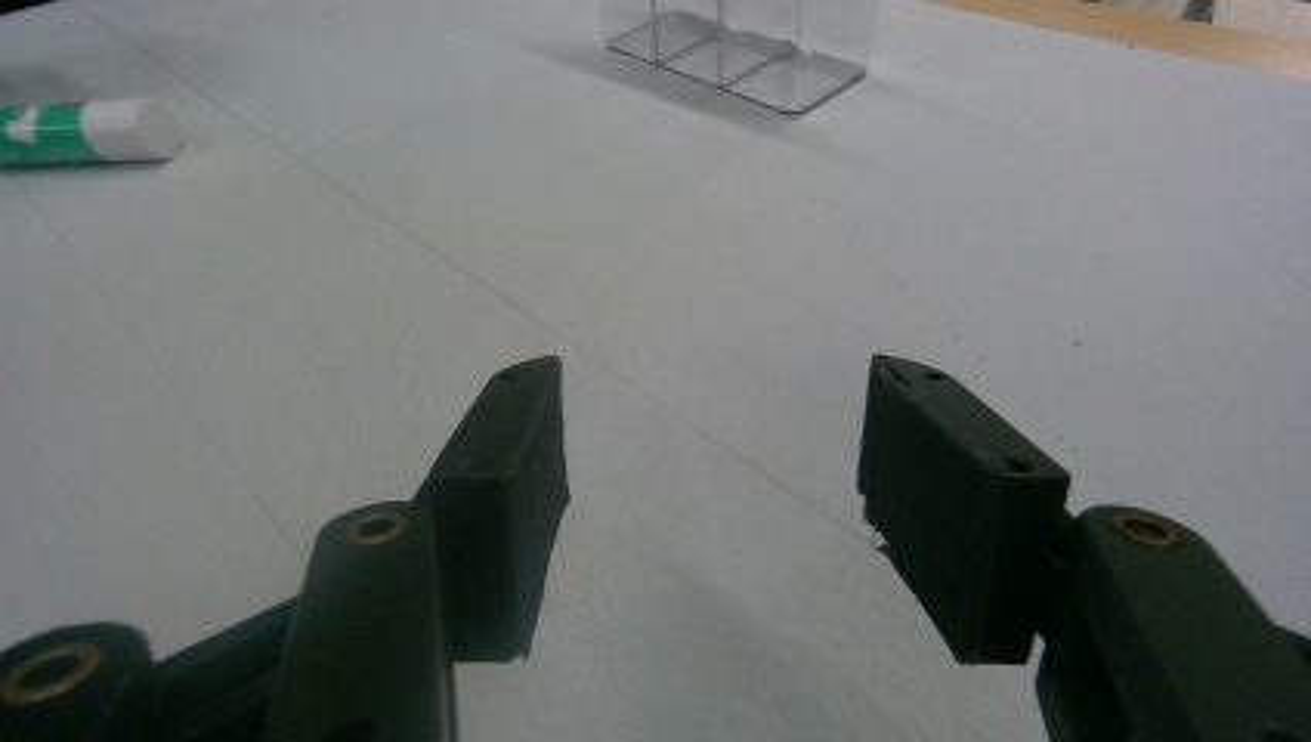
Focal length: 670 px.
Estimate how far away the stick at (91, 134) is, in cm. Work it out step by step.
Actual span ≈ 2.5 cm
Edge pixels: (90, 104), (93, 162)
Span in pixels = sqrt((93 - 90)^2 + (162 - 104)^2) = 58 px
Distance = focal length * actual span / span in pixels = 670 * 2.5 / 58 = 28.9 cm
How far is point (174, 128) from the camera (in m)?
0.309
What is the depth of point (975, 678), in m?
0.139
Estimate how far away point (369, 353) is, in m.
0.214
